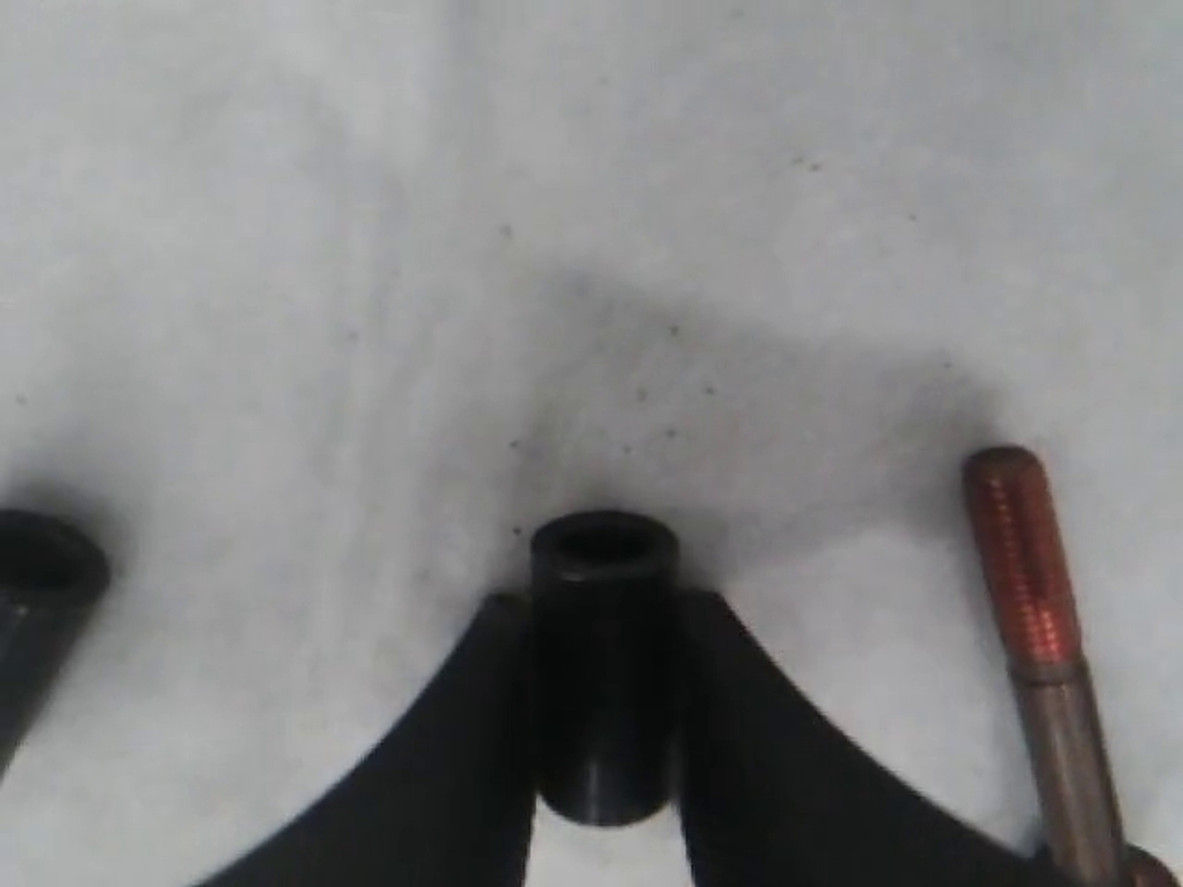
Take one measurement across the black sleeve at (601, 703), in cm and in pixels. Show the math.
True size ≈ 3.7 cm
Edge pixels: (598, 824), (606, 510)
Size in the image = √((606 − 598)² + (824 − 510)²) = 314 px
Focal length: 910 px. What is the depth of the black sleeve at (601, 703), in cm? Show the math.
Depth = focal length × true size ÷ size in the image = 910 × 3.7 ÷ 314 = 10.7 cm
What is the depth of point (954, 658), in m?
0.132
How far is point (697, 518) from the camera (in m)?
0.122
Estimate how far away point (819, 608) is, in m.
0.128
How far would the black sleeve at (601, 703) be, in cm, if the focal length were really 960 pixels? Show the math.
Depth = focal length × true size ÷ size in the image = 960 × 3.7 ÷ 314 = 11.3 cm
